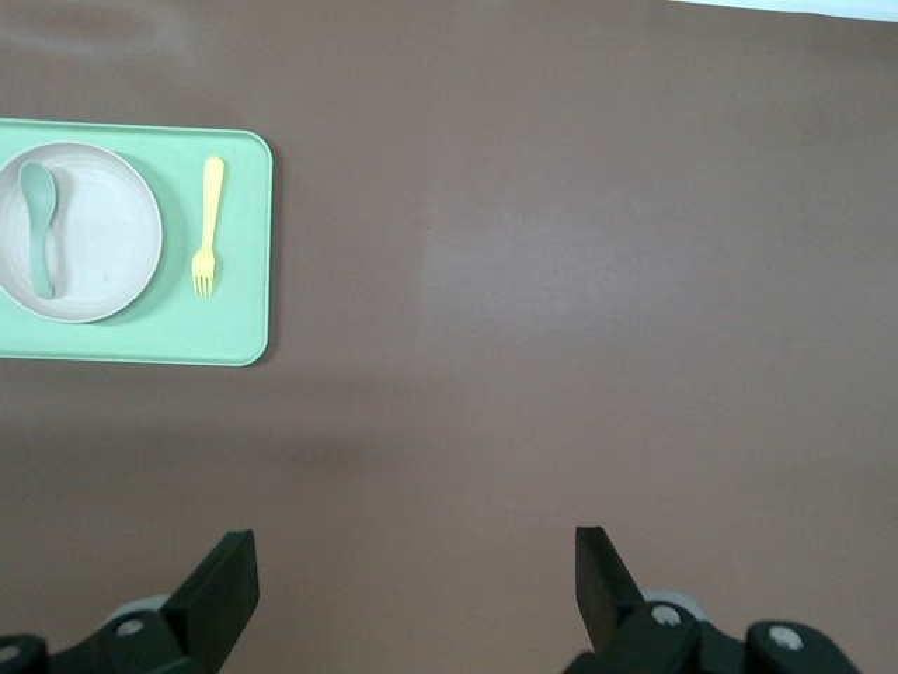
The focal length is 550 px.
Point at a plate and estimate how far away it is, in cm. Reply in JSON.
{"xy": [104, 238], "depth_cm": 60.8}
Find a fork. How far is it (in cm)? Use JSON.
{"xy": [213, 172], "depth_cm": 60.7}
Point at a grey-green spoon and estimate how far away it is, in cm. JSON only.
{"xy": [38, 188], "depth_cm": 58.9}
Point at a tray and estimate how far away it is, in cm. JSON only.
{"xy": [170, 326], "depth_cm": 61.7}
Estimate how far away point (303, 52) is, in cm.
60.9
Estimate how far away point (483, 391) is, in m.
0.63
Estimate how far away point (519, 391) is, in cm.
63.2
